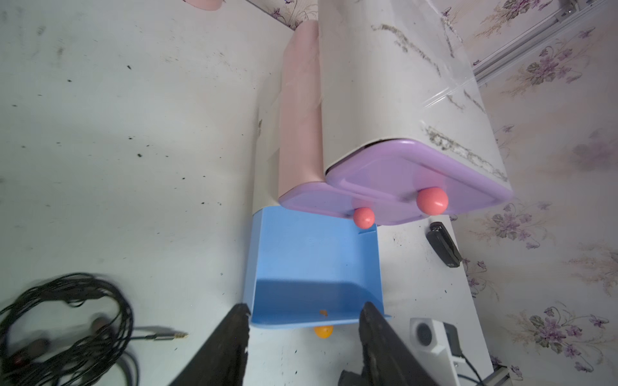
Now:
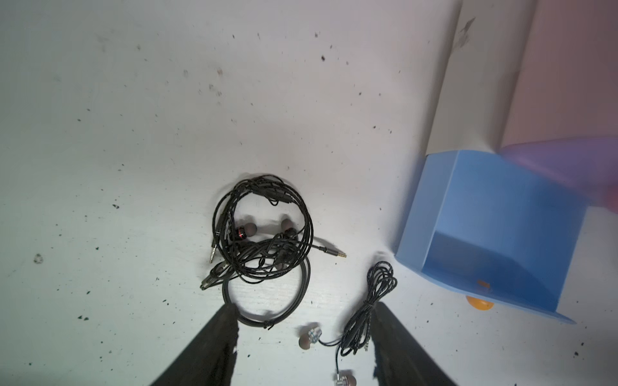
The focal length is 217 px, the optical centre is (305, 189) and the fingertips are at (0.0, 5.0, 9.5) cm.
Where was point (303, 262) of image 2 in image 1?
[124, 363]
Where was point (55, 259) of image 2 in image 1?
out of view
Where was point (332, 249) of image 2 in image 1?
[165, 334]
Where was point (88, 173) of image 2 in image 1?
out of view
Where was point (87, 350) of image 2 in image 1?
out of view
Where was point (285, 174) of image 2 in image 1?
[99, 268]
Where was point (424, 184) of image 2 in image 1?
[251, 241]
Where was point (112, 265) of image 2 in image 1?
out of view
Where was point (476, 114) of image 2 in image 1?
[268, 180]
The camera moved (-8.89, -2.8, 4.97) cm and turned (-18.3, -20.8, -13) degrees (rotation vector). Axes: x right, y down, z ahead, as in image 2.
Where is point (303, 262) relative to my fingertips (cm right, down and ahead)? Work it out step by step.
Match in image 1: (124, 363)
Lens distortion: small
Corrected for the turn = (124, 363) rotated by (18.3, 20.8, 13) degrees = (228, 227)
Shift in x = 228 - 303 = -75 px
Pixels from centre = 228 - 305 = -77 px
Depth = (focal length * move right - pixels from centre * move ahead) / shift = (217 * (-8.89) - (-77) * 4.97) / (-75) = (-1929.13 - (-382.69)) / (-75) = -1546.44 / (-75) = 20.6 cm
Right of the camera ≈ -0.2 cm
Down from the camera ≈ 6.6 cm
From the fingertips = (right, down, depth) - fingertips = (-0.2, 6.6, 20.6) - (0.0, 5.0, 9.5) = (-0.2, 1.6, 11.1) cm
Between the fingers? no
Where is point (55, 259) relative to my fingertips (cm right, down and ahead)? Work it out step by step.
Match in image 1: out of view, so can't triangulate
Depth ≈ 16.5 cm
Right of the camera ≈ -19.0 cm
Down from the camera ≈ 5.0 cm
From the fingertips = (right, down, depth) - fingertips = (-19.0, 5.0, 16.5) - (0.0, 5.0, 9.5) = (-19.0, 0.0, 7.0) cm
Between the fingers? no
